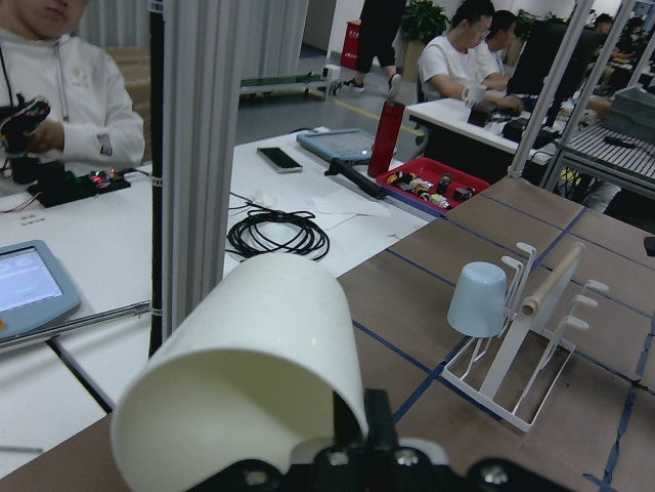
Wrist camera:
- the spot at pixel column 462, row 234 camera distance: 1.075 meters
- the spot at pixel column 154, row 308 vs the spot at pixel column 114, row 144 nearer: the spot at pixel column 154, row 308
- farther one between the spot at pixel column 30, row 85 and the spot at pixel column 17, row 456: the spot at pixel column 30, row 85
- range to the spot at pixel column 142, row 377: 0.142 meters
- depth to the spot at pixel column 97, row 470: 0.476 meters
- 3D distance between the spot at pixel column 17, row 456 and the spot at pixel column 30, row 85: 1.023 meters
